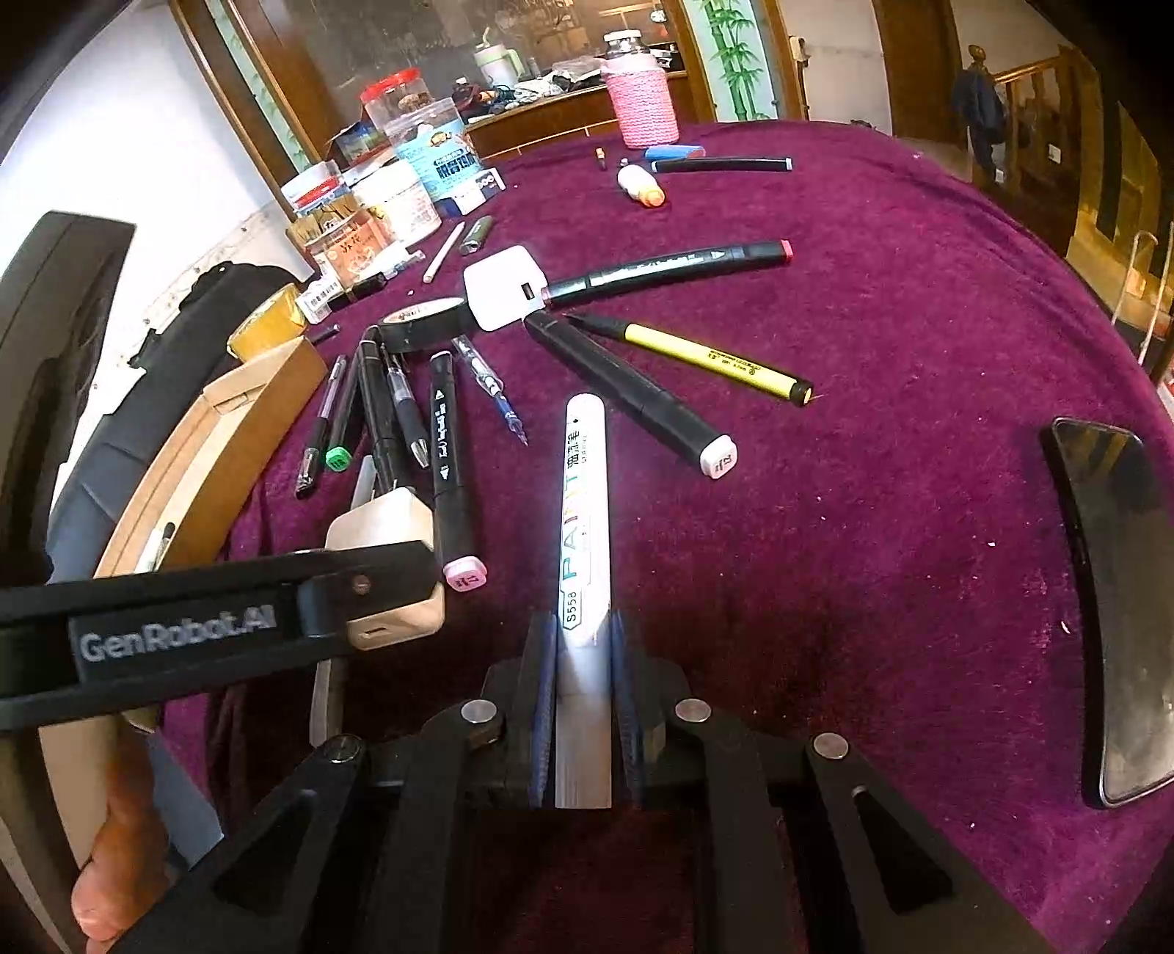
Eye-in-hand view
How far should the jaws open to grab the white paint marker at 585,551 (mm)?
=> approx. 14mm
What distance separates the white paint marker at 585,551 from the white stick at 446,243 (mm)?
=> approx. 407mm
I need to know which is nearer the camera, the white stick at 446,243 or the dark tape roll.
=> the dark tape roll
